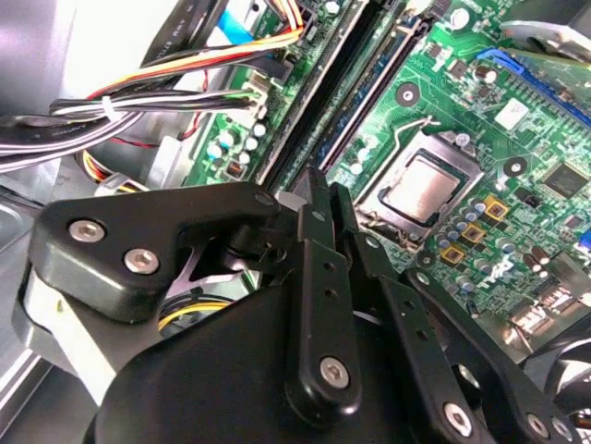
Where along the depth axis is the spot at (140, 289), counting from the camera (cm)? ~6.9 cm
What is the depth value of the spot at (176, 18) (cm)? ~12.2 cm
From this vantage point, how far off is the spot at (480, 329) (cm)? ~10.7 cm
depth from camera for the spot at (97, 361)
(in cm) ~6.6 cm
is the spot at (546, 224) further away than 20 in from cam No
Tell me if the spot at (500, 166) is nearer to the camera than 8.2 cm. No
